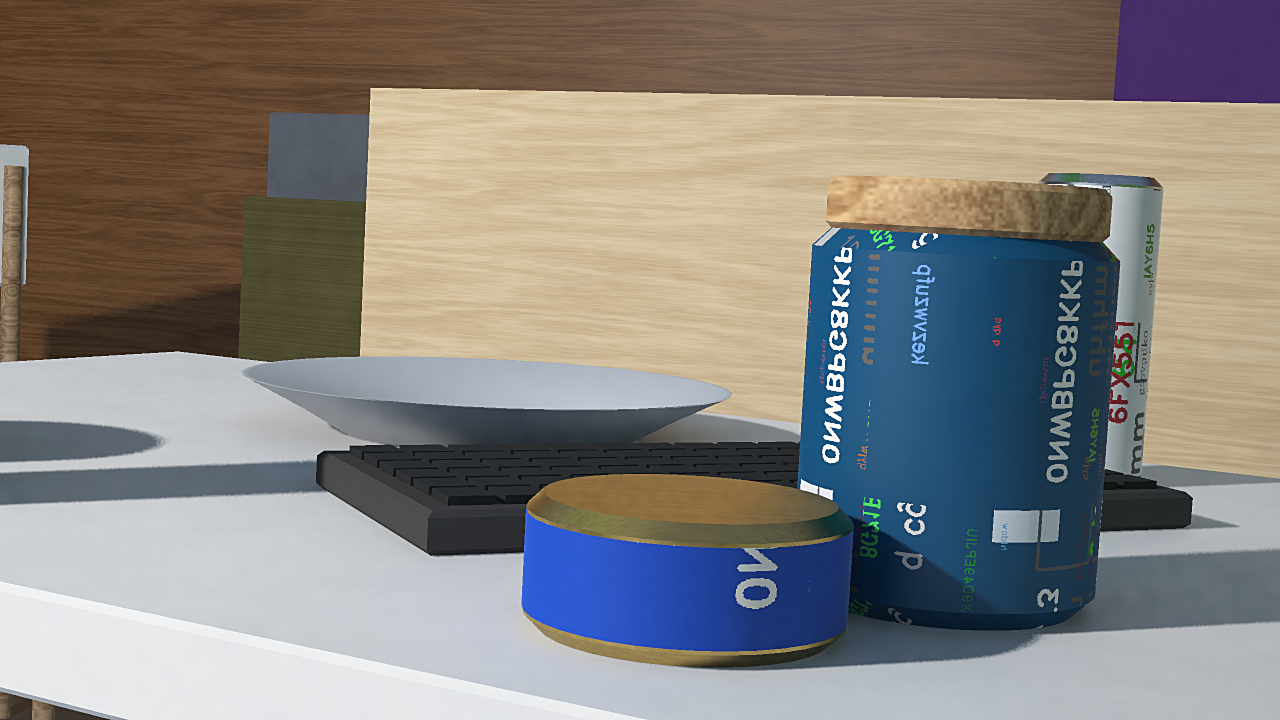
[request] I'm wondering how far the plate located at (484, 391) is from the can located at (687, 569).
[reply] around 50.8 cm
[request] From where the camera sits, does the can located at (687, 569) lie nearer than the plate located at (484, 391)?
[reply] yep
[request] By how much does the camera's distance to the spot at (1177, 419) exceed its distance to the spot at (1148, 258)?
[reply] around 29.1 cm
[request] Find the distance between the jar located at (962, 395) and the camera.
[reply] around 47.3 cm
